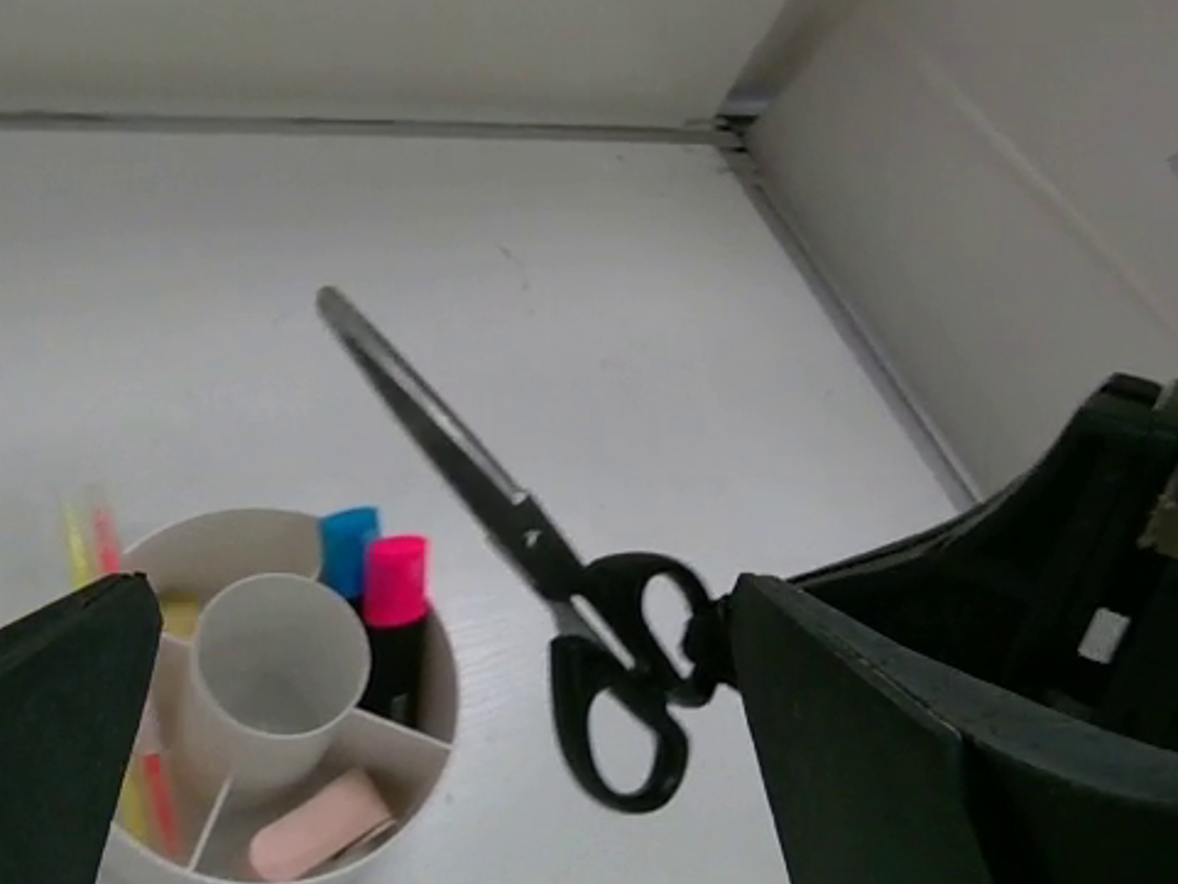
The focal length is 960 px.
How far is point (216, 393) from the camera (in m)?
0.52
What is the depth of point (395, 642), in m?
0.38
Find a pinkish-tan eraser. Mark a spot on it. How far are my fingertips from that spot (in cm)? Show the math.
Where the fingertips would meet: at (441, 593), depth: about 14.9 cm
Pinkish-tan eraser: at (351, 811), depth: about 36.5 cm
Ahead = object depth - fingertip depth = 36.5 - 14.9 = 21.6 cm
Right of the fingertips: about -4.3 cm
Down from the fingertips: about 10.7 cm
Total distance = sqrt(ahead^2 + right^2 + down^2) = sqrt(21.6^2 + (-4.3)^2 + 10.7^2) = 24.5 cm
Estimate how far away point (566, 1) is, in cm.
68.3
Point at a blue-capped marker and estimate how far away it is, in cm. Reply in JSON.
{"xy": [351, 530], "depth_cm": 37.6}
